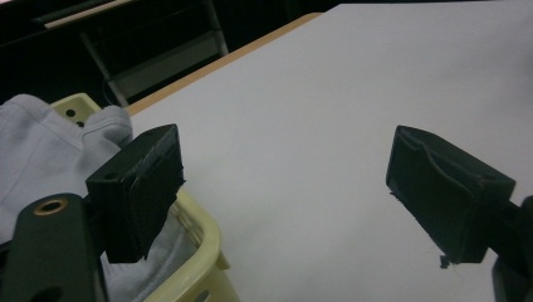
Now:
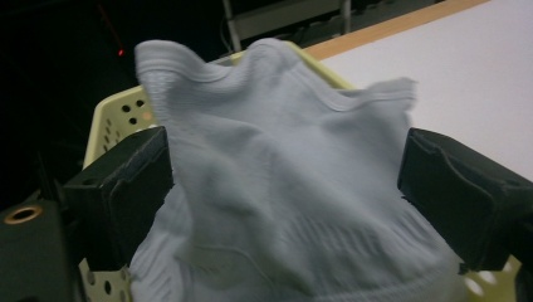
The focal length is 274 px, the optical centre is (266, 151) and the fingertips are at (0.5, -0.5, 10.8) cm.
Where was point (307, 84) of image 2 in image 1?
[56, 132]
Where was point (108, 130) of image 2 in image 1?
out of view
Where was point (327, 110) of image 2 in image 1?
[78, 152]
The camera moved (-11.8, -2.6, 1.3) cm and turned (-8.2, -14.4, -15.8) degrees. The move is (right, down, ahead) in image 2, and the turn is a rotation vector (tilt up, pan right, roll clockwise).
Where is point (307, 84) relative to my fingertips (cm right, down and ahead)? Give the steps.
In image 1: (56, 132)
Lens distortion: small
Corrected for the turn = (56, 132) rotated by (8.2, 14.4, 15.8) degrees = (160, 55)
Disparity in x = 160 − 307 = -147 px
Pixels from centre = 160 − 266 = -106 px
Depth = (focal length × move right − pixels from centre × move ahead) / disparity = (274 × (-11.8) − (-106) × 1.3) / (-147) = (-3233.2 − (-137.8)) / (-147) = -3095.4 / (-147) = 21.1 cm
Right of the camera = (x − centre x) × depth / focal length = (307 − 266) × 21.1 / 274 = 3.2 cm
Down from the camera = (y − centre y) × depth / focal length = (84 − 151) × 21.1 / 274 = -5.2 cm
Offset = (right, down, depth) − fingertips = (3.2, -5.2, 21.1) − (0.5, -0.5, 10.8) = (2.7, -4.7, 10.3) cm
Between the fingers? no
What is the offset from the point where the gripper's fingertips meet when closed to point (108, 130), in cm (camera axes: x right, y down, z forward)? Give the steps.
In image 1: out of view, so can't triangulate
Estimated depth ≈ 25.8 cm
Right of the camera = (x − centre x) × depth / focal length = (108 − 266) × 25.8 / 274 = -14.9 cm
Down from the camera = (y − centre y) × depth / focal length = (130 − 151) × 25.8 / 274 = -2.0 cm
Offset = (right, down, depth) − fingertips = (-14.9, -2.0, 25.8) − (0.5, -0.5, 10.8) = (-15.4, -1.5, 15.0) cm
Between the fingers? no
